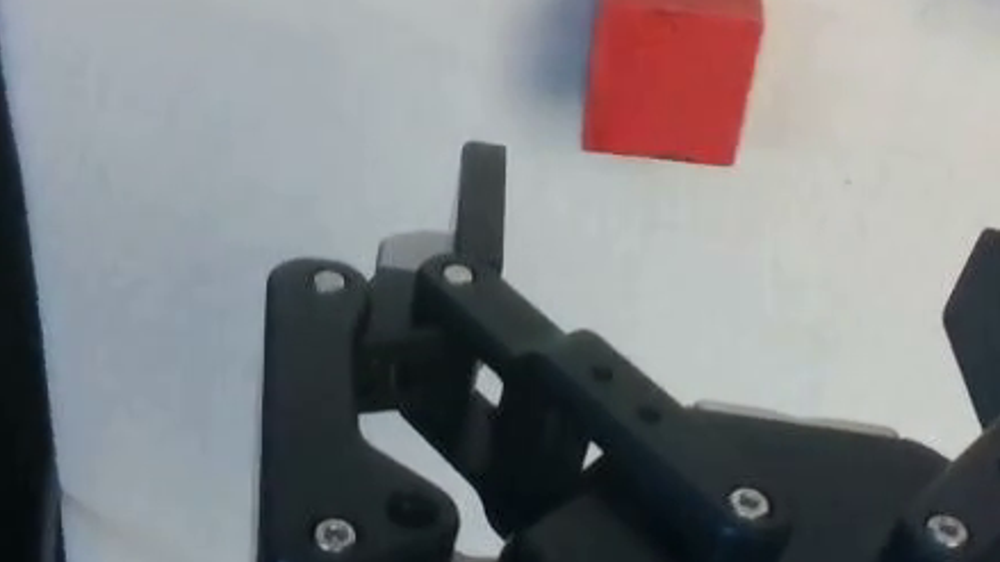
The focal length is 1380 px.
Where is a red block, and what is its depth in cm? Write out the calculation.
Position in the image: (679, 17)
Edges: (593, 44), (752, 62)
Span in the image = sqrt((752 - 593)**2 + (62 - 44)**2) = 160 px
Real span ~ 4.8 cm
Depth = focal length * real span / span in the image = 1380 * 4.8 / 160 = 41.4 cm
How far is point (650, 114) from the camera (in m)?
0.428
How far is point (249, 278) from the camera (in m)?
0.528
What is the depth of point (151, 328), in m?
0.545
